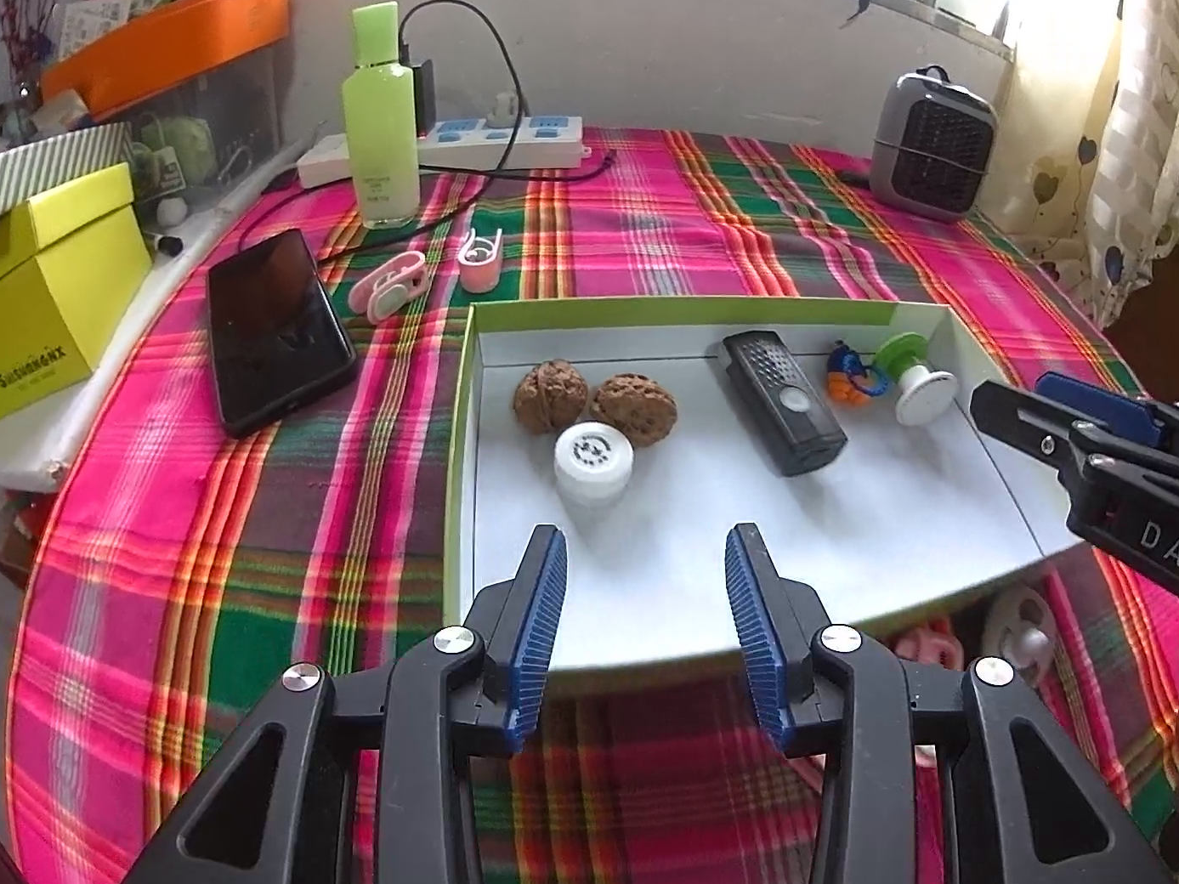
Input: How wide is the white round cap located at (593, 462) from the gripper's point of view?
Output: ~2.7 centimeters
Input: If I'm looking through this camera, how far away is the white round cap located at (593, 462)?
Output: ~17.4 centimeters
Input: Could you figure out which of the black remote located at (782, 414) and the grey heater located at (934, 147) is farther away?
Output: the grey heater
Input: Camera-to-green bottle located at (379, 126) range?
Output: ~26.1 centimeters
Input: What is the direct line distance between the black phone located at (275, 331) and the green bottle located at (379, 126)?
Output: ~14.4 centimeters
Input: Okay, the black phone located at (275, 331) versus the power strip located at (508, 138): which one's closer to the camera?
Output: the black phone
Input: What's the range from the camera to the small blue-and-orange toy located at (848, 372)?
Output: ~22.3 centimeters
